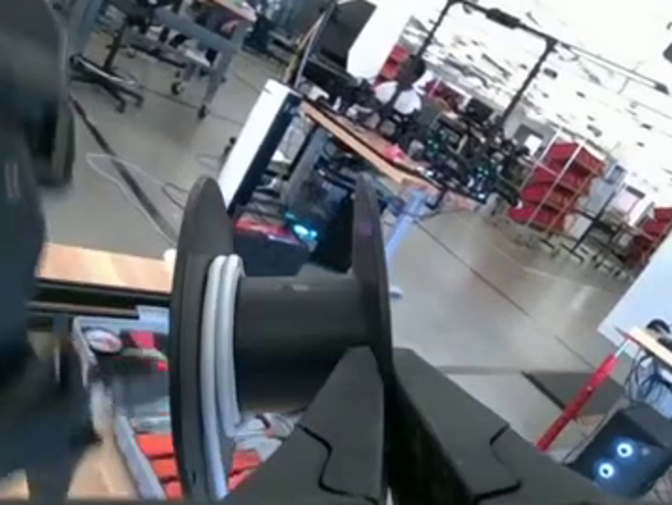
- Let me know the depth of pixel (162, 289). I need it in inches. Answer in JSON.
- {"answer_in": 32.2}
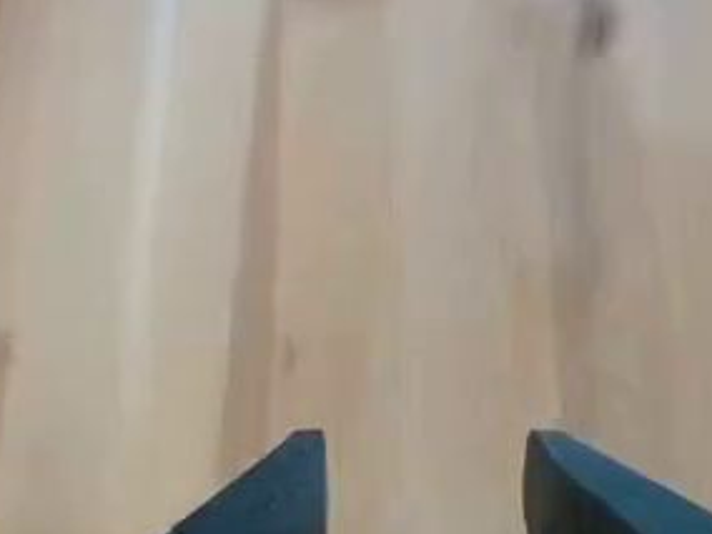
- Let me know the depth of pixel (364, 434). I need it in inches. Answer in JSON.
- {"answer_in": 10.4}
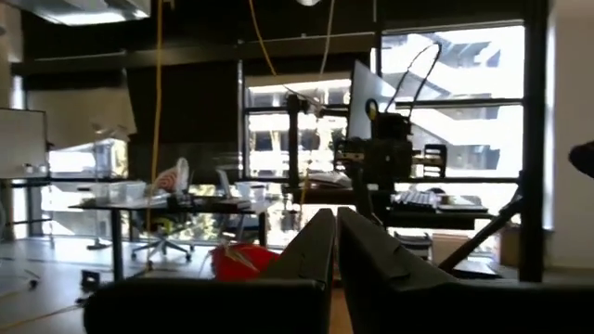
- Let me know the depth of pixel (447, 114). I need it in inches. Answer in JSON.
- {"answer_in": 117.2}
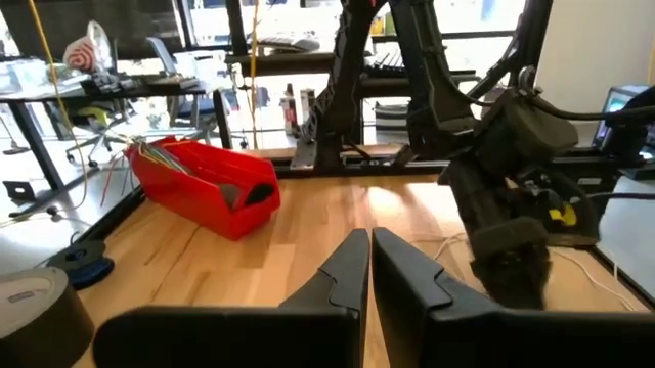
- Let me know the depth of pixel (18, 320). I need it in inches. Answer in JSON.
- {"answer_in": 12.2}
